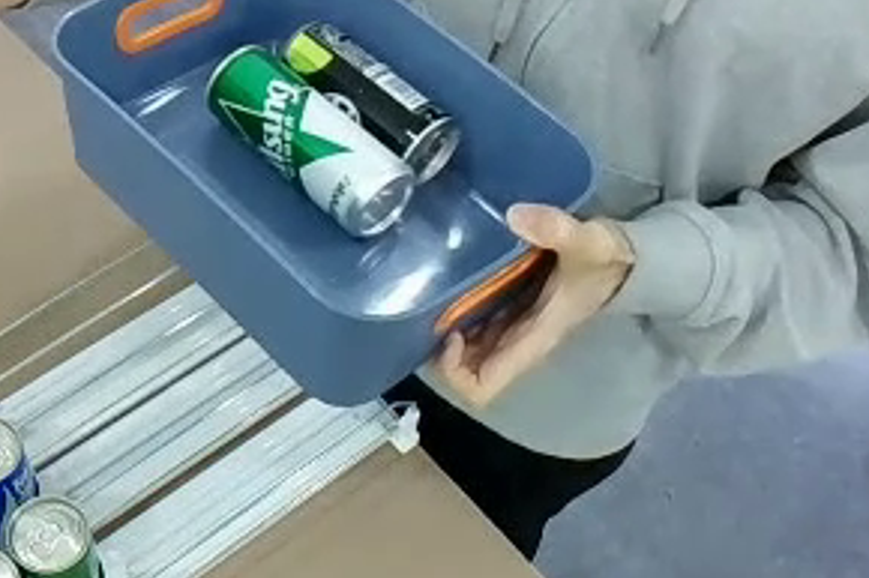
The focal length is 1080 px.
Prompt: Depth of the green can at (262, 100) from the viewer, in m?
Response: 0.605m

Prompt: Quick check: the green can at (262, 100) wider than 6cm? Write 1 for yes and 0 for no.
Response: 0

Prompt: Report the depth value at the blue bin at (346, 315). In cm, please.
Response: 50.4cm

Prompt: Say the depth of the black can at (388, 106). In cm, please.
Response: 60.2cm

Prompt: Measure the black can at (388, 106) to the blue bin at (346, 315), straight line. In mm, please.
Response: 170mm

